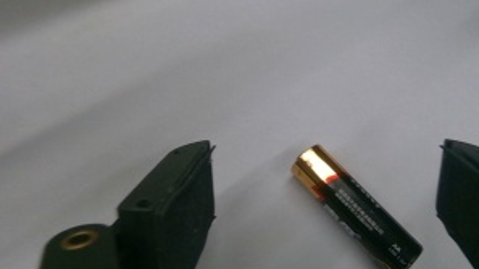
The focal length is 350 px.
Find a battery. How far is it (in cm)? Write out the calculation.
Pixel: (360, 215)
Endpoints: (299, 156), (411, 266)
Apparent size = sqrt((411 - 299)^2 + (266 - 156)^2) = 157 px
Real size: about 5.1 cm
Depth = focal length * real size / apparent size = 350 * 5.1 / 157 = 11.4 cm
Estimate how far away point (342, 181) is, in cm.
12.1
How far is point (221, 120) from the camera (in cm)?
13.5
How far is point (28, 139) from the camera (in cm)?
11.9
